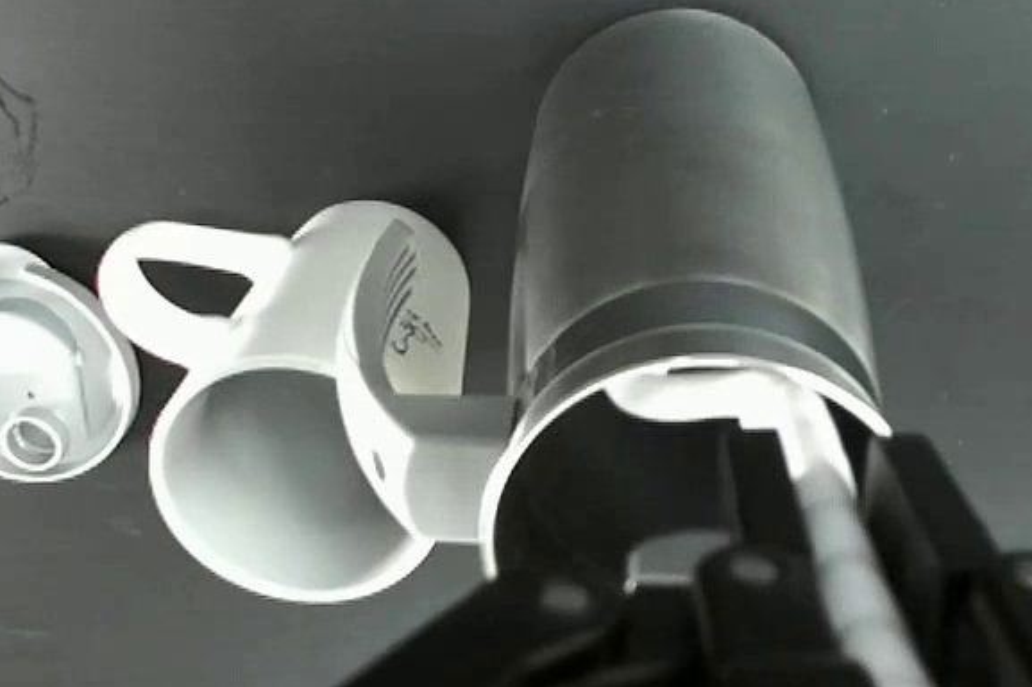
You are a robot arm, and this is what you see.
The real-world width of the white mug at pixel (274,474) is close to 97 millimeters.
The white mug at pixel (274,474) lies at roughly 418 millimeters from the camera.
